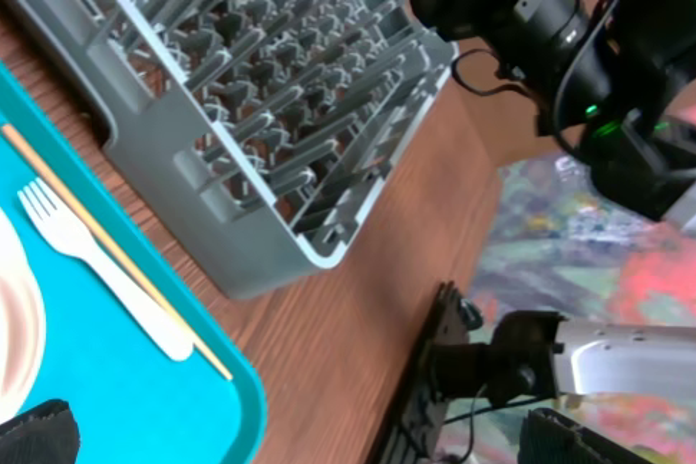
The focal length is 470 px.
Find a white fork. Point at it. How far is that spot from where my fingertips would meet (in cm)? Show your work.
Where the fingertips would meet: pixel (295, 424), depth ~ 9.5 cm
White fork: pixel (60, 227), depth ~ 30.5 cm
Ahead = object depth - fingertip depth = 30.5 - 9.5 = 21.0 cm
Right of the fingertips ~ -15.6 cm
Down from the fingertips ~ -5.5 cm
Total distance = sqrt(ahead**2 + right**2 + down**2) = sqrt(21.0**2 + (-15.6)**2 + (-5.5)**2) = 26.7 cm
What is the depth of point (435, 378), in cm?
53.7
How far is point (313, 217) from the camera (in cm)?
43.6
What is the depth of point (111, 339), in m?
0.318
